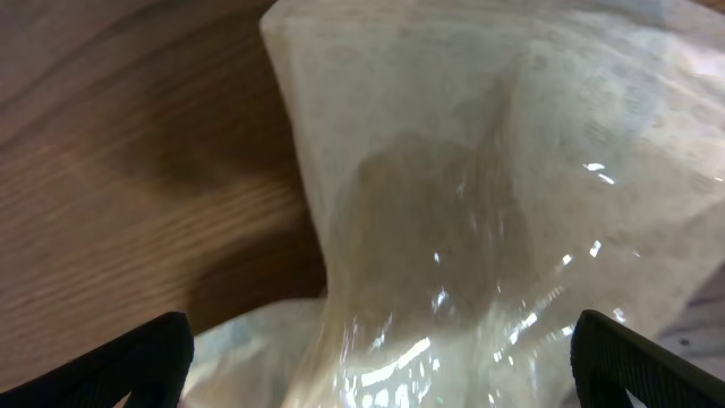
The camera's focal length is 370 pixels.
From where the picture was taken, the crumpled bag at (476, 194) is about 0.138 m away.
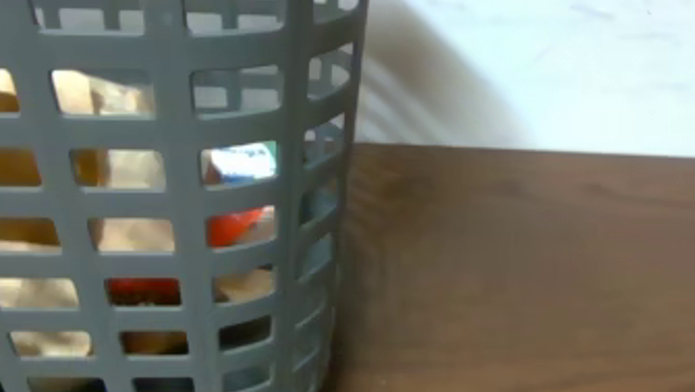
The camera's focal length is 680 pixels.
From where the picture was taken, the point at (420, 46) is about 0.586 m away.
